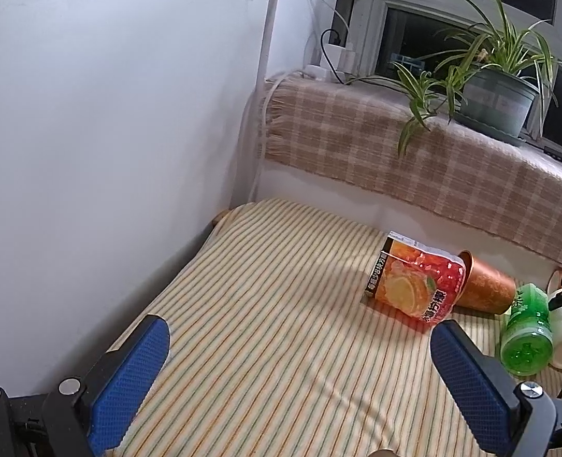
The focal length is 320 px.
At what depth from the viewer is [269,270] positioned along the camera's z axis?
38.4 cm

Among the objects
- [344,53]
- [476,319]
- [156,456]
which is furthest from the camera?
[344,53]

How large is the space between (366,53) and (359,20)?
127 millimetres

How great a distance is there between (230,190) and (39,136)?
1.177 ft

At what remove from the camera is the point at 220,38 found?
0.352 m

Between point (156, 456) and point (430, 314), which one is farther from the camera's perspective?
point (430, 314)

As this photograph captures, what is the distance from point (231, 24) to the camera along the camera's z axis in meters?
0.358

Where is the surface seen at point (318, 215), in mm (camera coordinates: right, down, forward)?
(61, -21, 516)

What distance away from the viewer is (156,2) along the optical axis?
23.7 cm

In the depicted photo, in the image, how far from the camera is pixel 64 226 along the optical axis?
9.73 inches

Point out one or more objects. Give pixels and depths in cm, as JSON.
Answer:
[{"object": "orange snack can", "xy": [415, 286], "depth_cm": 30.3}]

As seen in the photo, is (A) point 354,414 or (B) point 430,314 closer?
(A) point 354,414

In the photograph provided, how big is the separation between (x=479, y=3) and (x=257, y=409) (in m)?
1.294

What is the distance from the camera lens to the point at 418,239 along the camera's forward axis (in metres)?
0.483

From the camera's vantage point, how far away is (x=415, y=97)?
0.366 m

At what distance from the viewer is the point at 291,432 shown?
213mm

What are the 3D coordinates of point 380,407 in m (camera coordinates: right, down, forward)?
(0.086, 0.158, 0.238)

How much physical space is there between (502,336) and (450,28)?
1.111m
